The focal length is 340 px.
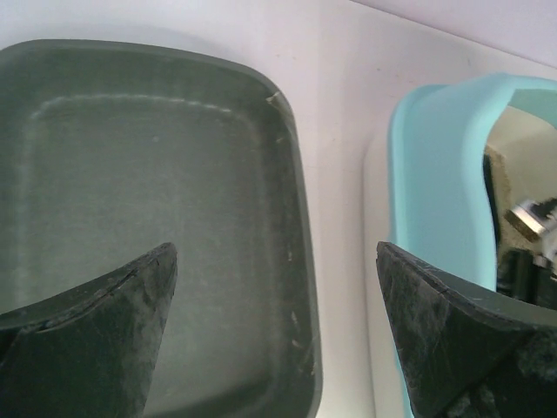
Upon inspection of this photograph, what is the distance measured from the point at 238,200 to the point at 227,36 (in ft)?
0.632

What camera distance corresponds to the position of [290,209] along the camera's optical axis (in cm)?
33.2

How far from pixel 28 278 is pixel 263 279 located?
20.5 cm

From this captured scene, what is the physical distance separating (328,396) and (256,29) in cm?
42.6

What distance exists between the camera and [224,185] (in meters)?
0.354

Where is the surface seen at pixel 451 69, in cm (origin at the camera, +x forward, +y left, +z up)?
(52.5, -26.6, 21.9)

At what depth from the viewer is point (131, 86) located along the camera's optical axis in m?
0.317

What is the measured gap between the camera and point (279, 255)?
0.350 metres

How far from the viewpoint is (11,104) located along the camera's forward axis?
10.54 inches

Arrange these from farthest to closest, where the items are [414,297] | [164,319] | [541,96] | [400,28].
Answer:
1. [400,28]
2. [541,96]
3. [164,319]
4. [414,297]

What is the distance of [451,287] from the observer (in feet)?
0.303

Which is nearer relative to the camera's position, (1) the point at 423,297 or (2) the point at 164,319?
(1) the point at 423,297

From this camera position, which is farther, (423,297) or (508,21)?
(508,21)

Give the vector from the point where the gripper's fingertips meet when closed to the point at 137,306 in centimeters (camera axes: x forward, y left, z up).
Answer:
(-4.0, 4.5, -1.3)

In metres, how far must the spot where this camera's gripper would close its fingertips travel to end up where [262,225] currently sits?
0.213

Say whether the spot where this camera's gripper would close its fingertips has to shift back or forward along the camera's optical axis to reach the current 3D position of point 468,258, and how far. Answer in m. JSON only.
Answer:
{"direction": "forward", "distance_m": 0.123}

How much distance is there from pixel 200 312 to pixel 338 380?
6.74 inches

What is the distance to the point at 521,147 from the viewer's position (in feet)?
1.598

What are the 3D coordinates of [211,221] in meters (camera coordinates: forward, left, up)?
(0.343, 0.071, -0.012)

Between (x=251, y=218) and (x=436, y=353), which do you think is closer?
(x=436, y=353)

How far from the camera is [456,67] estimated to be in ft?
1.739

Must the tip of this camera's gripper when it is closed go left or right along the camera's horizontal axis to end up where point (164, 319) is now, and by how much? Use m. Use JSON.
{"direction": "left", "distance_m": 0.044}

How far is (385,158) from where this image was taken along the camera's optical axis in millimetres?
345

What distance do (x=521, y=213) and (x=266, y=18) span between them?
36.2cm

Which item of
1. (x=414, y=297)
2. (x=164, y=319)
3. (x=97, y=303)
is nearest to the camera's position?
(x=97, y=303)

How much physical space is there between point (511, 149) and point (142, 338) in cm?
56.1

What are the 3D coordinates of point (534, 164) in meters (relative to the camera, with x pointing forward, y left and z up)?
(0.488, -0.369, 0.066)
